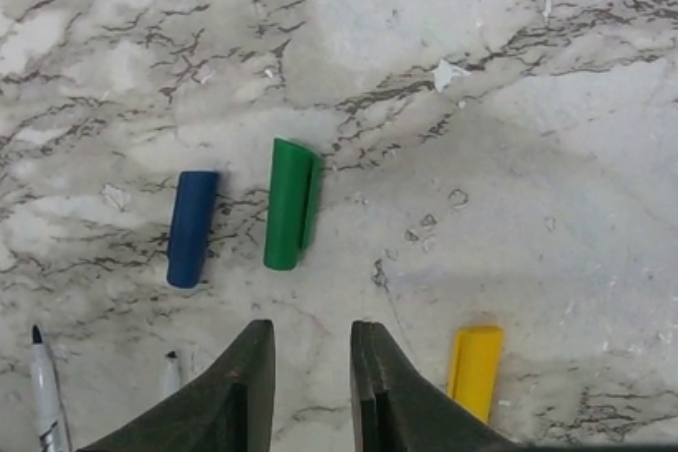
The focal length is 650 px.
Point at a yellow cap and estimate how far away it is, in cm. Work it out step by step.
Pixel: (477, 345)
Edge pixels: (451, 366), (495, 375)
Size in the image = √((495 − 451)² + (375 − 366)²) = 45 px
True size ≈ 1.4 cm
Distance from the camera = focal length × true size / size in the image = 650 × 1.4 / 45 = 20.2 cm
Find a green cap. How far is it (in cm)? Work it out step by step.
Pixel: (297, 167)
Edge pixels: (287, 269), (298, 144)
Size in the image = √((298 − 287)² + (269 − 144)²) = 125 px
True size ≈ 4.0 cm
Distance from the camera = focal length × true size / size in the image = 650 × 4.0 / 125 = 20.8 cm
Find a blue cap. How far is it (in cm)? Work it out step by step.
Pixel: (195, 200)
Edge pixels: (180, 288), (199, 172)
Size in the image = √((199 − 180)² + (288 − 172)²) = 118 px
True size ≈ 4.0 cm
Distance from the camera = focal length × true size / size in the image = 650 × 4.0 / 118 = 22.0 cm
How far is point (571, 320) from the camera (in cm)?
20.0
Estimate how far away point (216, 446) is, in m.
0.081
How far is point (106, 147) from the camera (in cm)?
22.8
